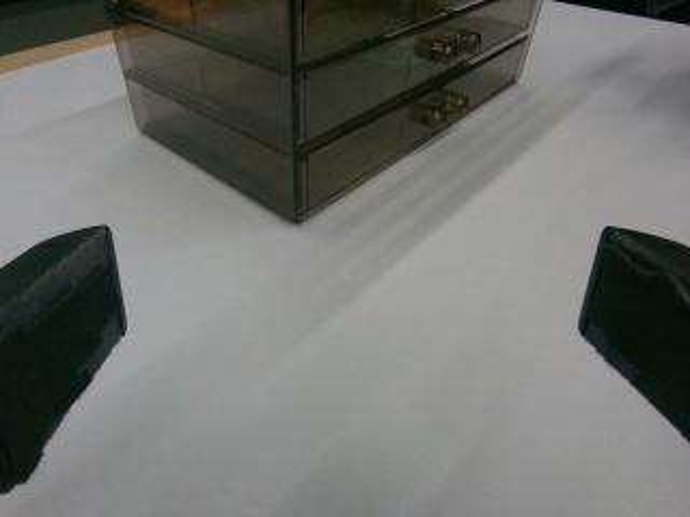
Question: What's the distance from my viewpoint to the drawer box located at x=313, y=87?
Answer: The distance from the camera to the drawer box located at x=313, y=87 is 18.3 centimetres.

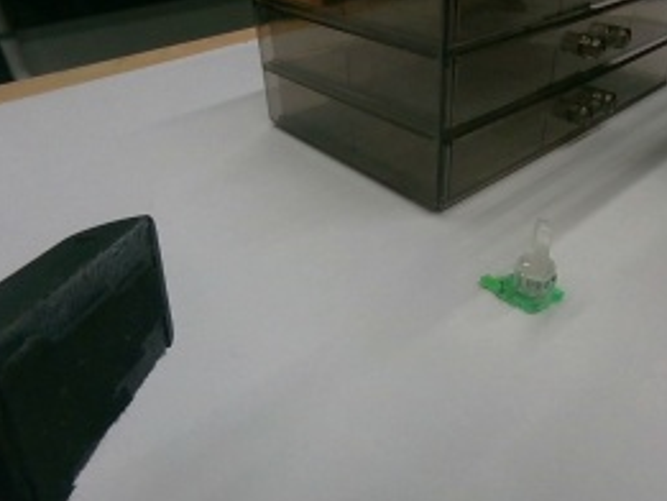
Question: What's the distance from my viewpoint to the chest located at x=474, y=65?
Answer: The distance from the camera to the chest located at x=474, y=65 is 22.0 centimetres.

